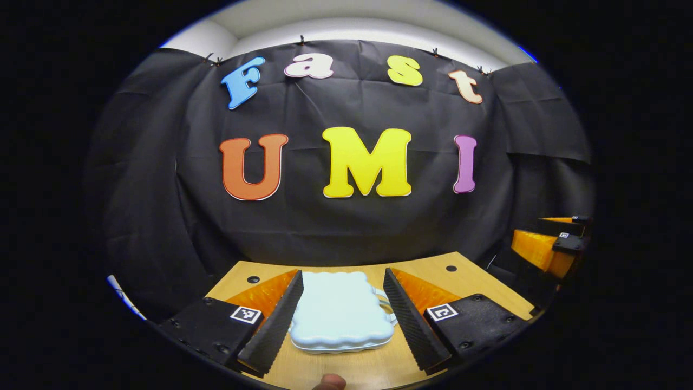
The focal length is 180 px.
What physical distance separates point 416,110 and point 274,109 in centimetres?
59.8

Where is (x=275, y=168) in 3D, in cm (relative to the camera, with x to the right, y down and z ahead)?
(-27.0, -13.0, 62.4)

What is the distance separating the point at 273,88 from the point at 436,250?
1.135 m

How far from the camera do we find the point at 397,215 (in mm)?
661

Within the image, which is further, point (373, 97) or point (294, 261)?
point (294, 261)

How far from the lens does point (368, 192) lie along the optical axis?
64.3 centimetres

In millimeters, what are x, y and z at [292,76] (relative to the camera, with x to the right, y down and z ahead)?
(-231, -602, 551)

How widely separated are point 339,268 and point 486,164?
918mm

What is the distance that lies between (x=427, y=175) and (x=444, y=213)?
0.211m

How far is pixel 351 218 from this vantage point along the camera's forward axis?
655 millimetres

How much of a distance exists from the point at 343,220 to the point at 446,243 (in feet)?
1.731

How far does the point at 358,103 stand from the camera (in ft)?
1.953

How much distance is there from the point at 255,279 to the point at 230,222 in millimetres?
296

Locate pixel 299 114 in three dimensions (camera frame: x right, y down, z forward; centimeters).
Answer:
(-18.3, -38.1, 59.7)

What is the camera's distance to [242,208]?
633 mm

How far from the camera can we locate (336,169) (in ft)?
2.071

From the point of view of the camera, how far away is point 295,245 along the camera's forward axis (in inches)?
26.21

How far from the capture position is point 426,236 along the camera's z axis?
2.291ft

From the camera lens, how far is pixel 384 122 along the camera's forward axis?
2.012ft
